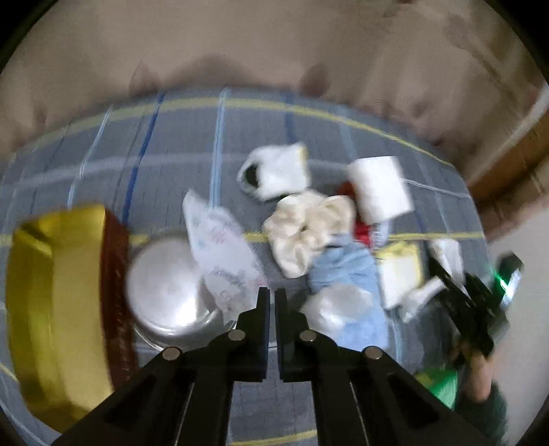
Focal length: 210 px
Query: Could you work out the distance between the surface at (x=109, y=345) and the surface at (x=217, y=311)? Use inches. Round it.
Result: 4 inches.
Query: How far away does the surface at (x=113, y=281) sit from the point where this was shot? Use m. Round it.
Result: 0.14 metres.
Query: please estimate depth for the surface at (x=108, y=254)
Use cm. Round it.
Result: 14 centimetres.
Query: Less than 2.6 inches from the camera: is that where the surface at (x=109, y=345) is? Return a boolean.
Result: False
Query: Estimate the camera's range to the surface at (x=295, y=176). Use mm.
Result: 215 millimetres.
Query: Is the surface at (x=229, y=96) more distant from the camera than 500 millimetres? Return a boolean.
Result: False
